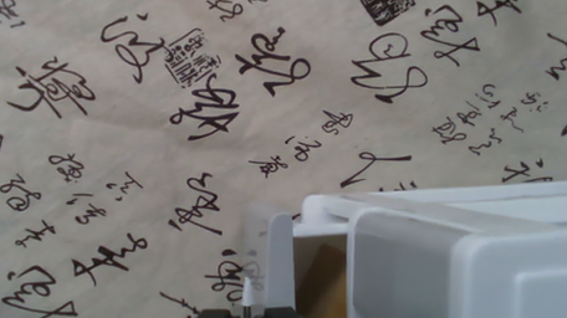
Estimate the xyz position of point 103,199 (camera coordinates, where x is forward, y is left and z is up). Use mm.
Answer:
(329, 107, -24)

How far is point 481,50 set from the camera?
37.6 centimetres

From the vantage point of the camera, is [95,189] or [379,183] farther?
[379,183]

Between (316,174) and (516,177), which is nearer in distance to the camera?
(316,174)

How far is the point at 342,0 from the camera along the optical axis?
1.178 ft

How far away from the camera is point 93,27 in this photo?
1.077 ft

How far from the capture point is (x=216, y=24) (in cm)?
34.3

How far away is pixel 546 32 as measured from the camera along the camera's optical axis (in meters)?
0.380

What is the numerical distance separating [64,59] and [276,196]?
0.496ft

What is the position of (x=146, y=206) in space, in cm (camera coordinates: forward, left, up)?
(33.4, 8.3, -2.9)

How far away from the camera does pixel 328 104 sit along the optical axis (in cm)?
35.6

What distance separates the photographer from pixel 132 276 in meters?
0.332

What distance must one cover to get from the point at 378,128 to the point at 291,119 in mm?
57

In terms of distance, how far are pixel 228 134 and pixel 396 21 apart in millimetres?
131

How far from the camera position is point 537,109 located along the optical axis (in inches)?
15.04

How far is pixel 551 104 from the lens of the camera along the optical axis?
38.4cm

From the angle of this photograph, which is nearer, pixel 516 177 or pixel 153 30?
pixel 153 30

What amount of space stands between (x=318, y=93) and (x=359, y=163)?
0.169ft

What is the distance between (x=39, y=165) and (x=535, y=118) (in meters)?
0.316

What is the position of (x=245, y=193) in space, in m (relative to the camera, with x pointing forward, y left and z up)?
(0.347, 0.024, -0.021)

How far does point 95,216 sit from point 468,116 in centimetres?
24.4
